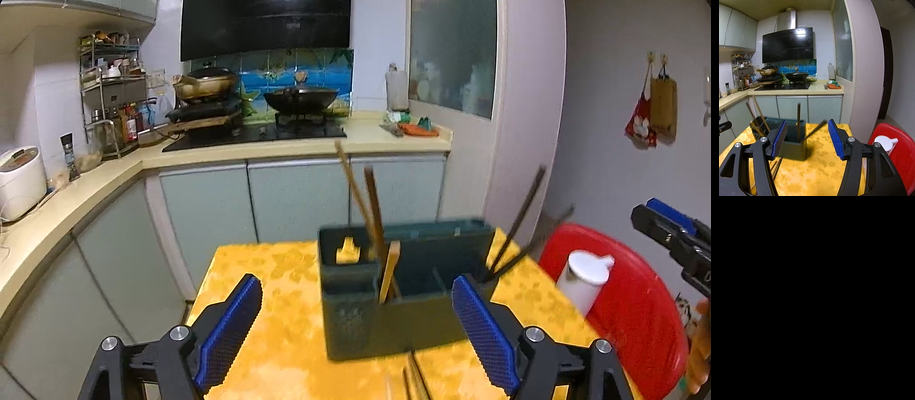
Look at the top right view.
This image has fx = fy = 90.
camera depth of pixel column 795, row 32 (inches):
44.0
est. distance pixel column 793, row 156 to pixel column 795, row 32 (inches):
58.0
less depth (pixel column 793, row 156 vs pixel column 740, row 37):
pixel column 793, row 156
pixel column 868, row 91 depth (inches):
27.2
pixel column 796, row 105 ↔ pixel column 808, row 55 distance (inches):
29.5
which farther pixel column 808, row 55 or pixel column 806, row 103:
pixel column 808, row 55
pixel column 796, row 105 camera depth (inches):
40.0
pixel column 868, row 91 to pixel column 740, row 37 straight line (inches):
70.1
